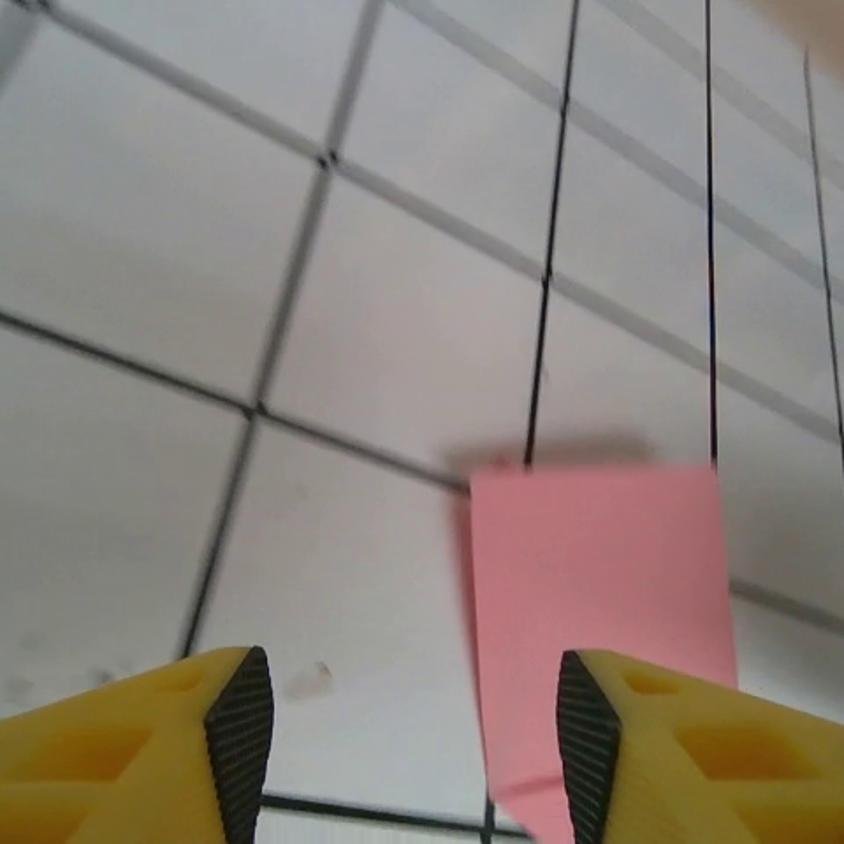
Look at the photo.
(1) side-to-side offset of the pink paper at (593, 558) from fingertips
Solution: right 6.0 cm
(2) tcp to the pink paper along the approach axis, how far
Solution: 11.7 cm
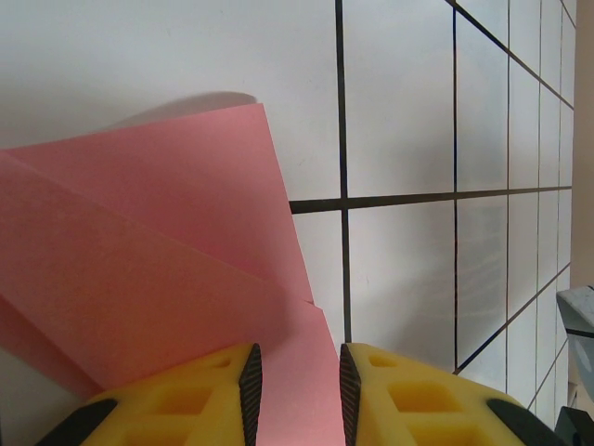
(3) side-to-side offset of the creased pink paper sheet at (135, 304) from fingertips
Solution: left 3.4 cm
